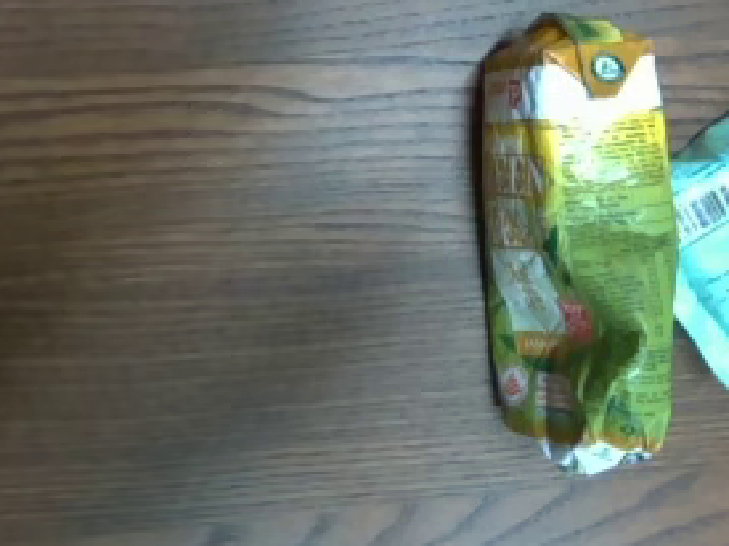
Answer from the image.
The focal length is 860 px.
Query: Would point 451,229 be more than 20 inches from the camera in this shot?
a: No
b: Yes
Result: a
Query: Of point 677,189 and point 608,104, which is a longer way from the camera?
a: point 677,189
b: point 608,104
Result: a
Query: Tell me how far it is between point 451,229 and point 677,189.
a: 3.1 inches
b: 1.9 inches
c: 1.2 inches
Result: a
Query: What's the camera's distance to point 595,33?
a: 16.2 inches
b: 10.0 inches
Result: b
Query: Let me know whether point 319,160 is farther from the camera than 6.3 inches.
a: No
b: Yes
Result: b
Query: So how far away from us is point 682,170 in this picture?
a: 7.2 inches
b: 11.4 inches
Result: b
Query: Tell me the distance from the camera to point 239,43.
a: 21.6 inches
b: 11.3 inches
c: 5.9 inches
Result: b
